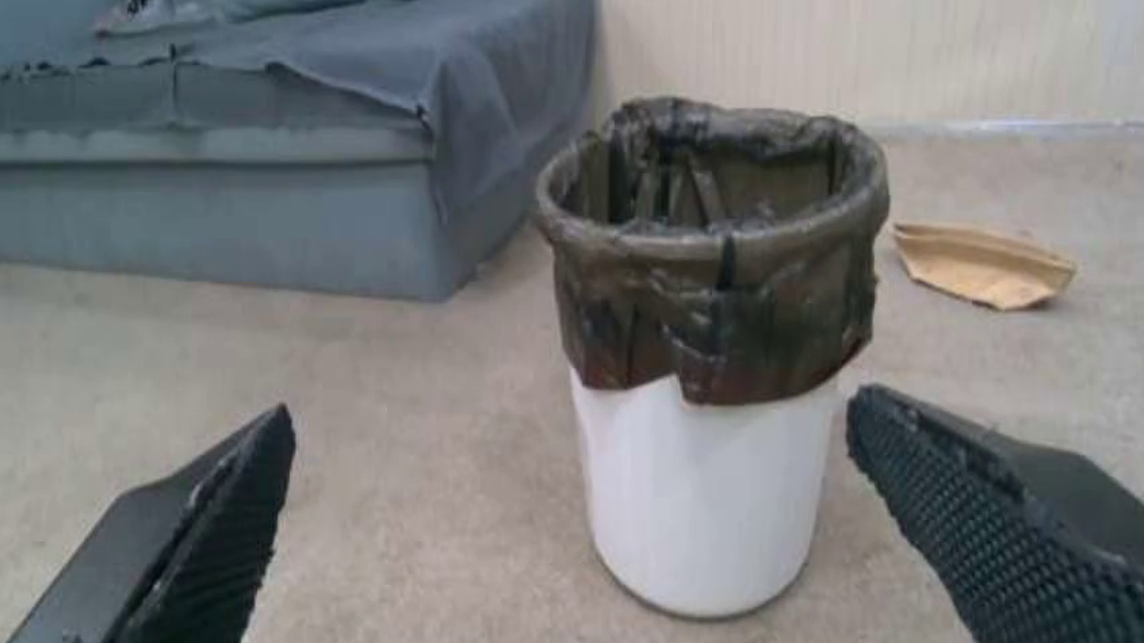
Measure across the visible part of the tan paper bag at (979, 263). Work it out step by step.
Real span ≈ 9.0 cm
Edge pixels: (970, 301), (988, 230)
Span in the image = √((988 − 970)² + (301 − 230)²) = 73 px
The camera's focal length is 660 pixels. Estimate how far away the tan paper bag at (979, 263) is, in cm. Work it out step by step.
Distance = focal length × real span / span in the image = 660 × 9.0 / 73 = 81.4 cm
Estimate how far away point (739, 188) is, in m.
0.57
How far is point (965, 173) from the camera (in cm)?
117.4
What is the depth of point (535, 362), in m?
0.84
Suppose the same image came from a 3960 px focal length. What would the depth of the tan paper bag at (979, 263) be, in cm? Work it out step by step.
Distance = focal length × real span / span in the image = 3960 × 9.0 / 73 = 488.2 cm
